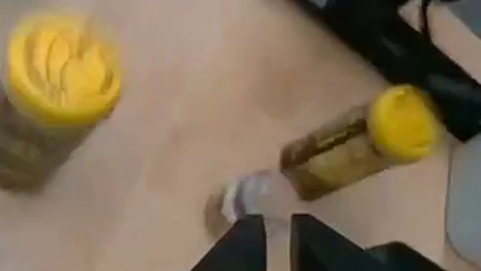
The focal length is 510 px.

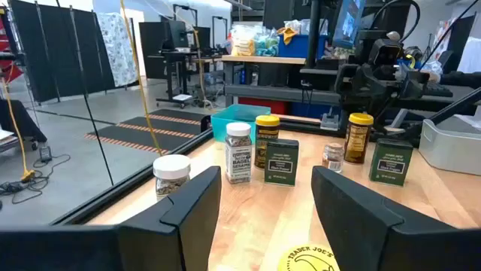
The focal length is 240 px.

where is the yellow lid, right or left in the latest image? Right.
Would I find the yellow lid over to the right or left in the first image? Left.
